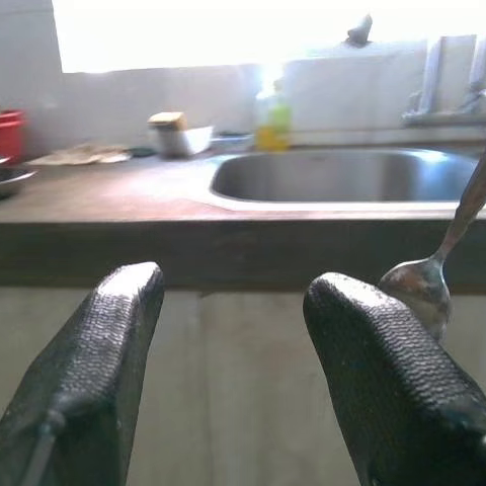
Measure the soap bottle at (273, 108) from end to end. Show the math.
Actual span ~ 14.5 cm
Edge pixels: (272, 151), (274, 80)
Span in pixels = sqrt((274 - 272)**2 + (151 - 80)**2) = 71 px
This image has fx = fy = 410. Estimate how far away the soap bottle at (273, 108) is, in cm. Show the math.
Distance from the camera = focal length * actual span / span in pixels = 410 * 14.5 / 71 = 83.7 cm
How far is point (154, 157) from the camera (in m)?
0.891
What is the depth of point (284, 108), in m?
0.860
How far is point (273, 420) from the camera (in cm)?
55.2
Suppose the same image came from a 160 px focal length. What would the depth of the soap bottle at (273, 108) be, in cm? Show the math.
Distance from the camera = focal length * actual span / span in pixels = 160 * 14.5 / 71 = 32.7 cm
